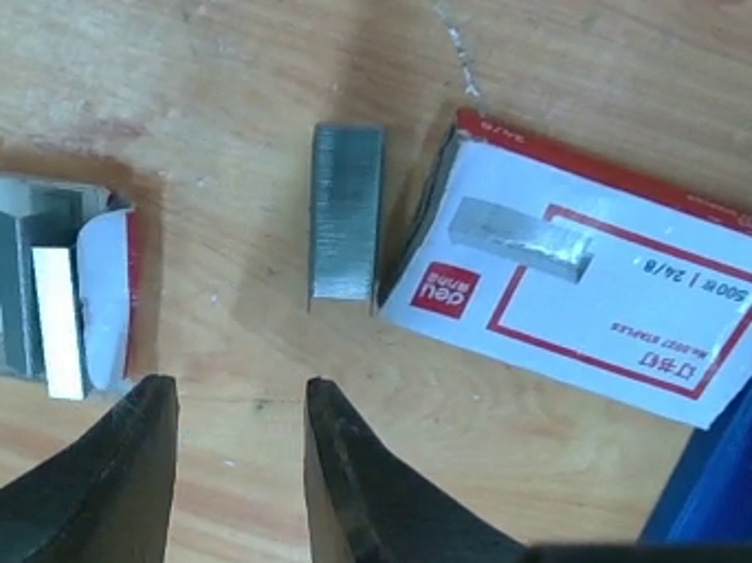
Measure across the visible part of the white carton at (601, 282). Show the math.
Real span ≈ 4.1 cm
Edges: (565, 382), (641, 176)
Apparent span = √((641 − 565)² + (382 − 176)²) = 220 px
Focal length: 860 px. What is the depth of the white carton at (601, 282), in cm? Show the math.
Distance from the camera = focal length × real span ÷ apparent span = 860 × 4.1 ÷ 220 = 16.0 cm
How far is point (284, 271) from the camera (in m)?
0.172
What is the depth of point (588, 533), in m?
0.192
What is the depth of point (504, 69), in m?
0.149
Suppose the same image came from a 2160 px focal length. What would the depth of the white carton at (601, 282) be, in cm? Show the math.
Distance from the camera = focal length × real span ÷ apparent span = 2160 × 4.1 ÷ 220 = 40.3 cm
